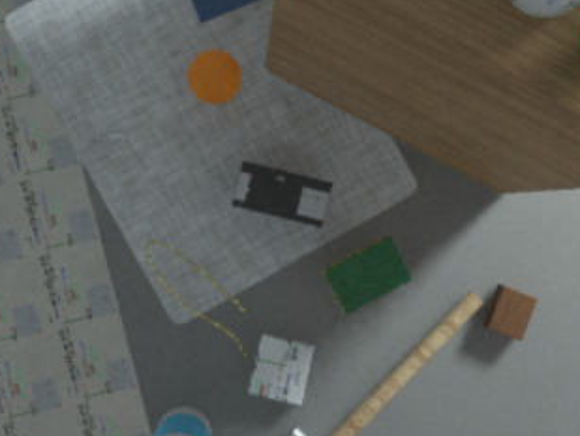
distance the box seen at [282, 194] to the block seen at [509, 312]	36 centimetres
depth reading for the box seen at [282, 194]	121 centimetres
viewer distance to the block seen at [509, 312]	127 centimetres
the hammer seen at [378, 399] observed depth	127 centimetres
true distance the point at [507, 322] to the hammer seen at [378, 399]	21 centimetres
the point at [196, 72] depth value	122 centimetres
